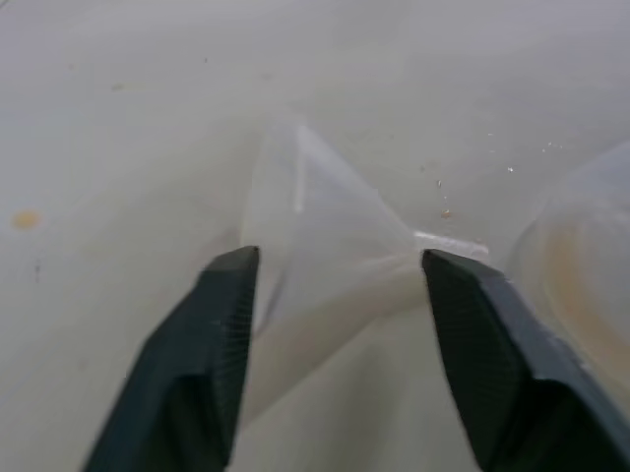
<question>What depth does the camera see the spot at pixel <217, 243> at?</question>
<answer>Its depth is about 4.4 inches.</answer>
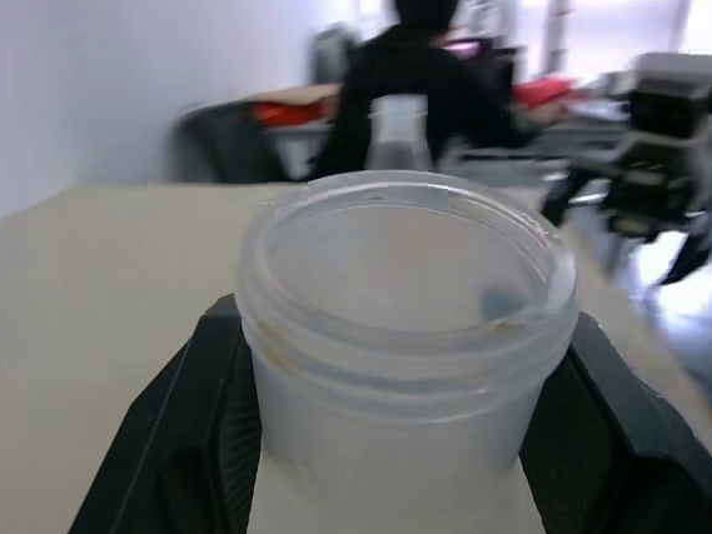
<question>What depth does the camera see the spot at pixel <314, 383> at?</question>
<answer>Its depth is about 2.4 inches.</answer>
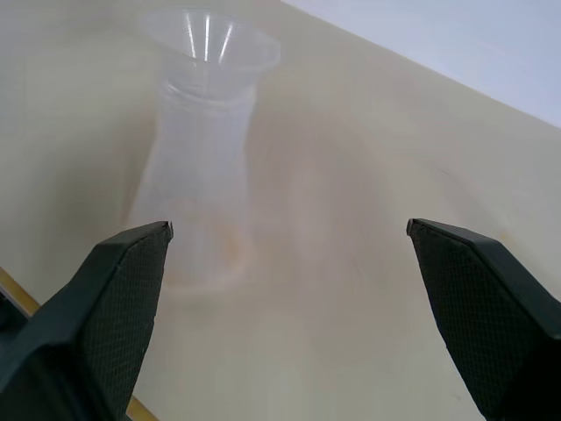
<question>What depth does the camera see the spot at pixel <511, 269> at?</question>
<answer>Its depth is about 2.6 inches.</answer>
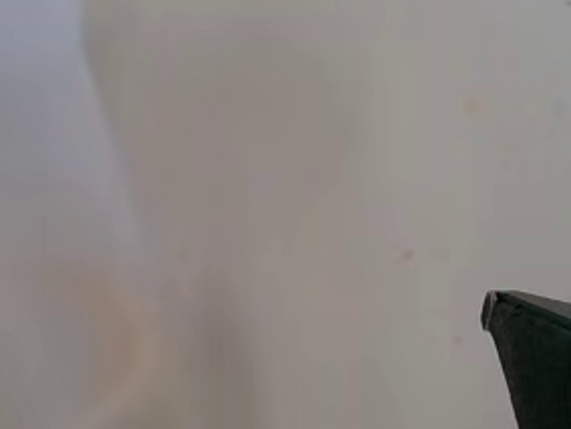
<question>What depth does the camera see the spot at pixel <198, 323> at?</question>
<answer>Its depth is about 9.0 inches.</answer>
